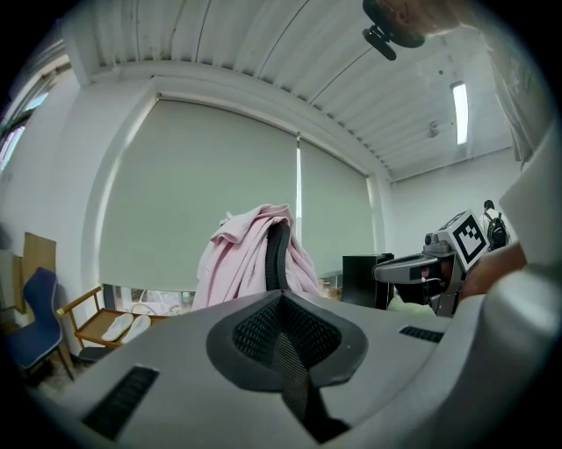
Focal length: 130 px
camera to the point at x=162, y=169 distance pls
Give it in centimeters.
Roughly 81.8 centimeters.
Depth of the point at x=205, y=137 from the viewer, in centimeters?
Roughly 101.7 centimeters.
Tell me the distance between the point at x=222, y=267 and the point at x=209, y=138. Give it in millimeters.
Roughly 1337 millimeters.
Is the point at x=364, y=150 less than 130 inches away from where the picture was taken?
Yes.
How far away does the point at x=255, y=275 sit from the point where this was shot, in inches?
Roughly 6.9 inches.
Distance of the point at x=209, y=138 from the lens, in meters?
Roughly 1.034 meters.
